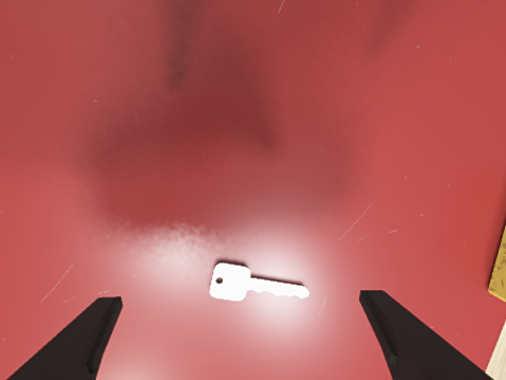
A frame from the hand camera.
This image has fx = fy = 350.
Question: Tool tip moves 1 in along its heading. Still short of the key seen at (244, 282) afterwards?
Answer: yep

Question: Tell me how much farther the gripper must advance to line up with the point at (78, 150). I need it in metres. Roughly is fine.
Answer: Roughly 0.07 m ahead of the tips.

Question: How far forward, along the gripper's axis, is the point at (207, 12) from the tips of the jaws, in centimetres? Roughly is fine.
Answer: 9 cm along the approach axis.

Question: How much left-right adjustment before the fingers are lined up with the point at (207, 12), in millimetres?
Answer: Estimate: 13 mm left.

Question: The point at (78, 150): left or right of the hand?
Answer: Hmm, left.

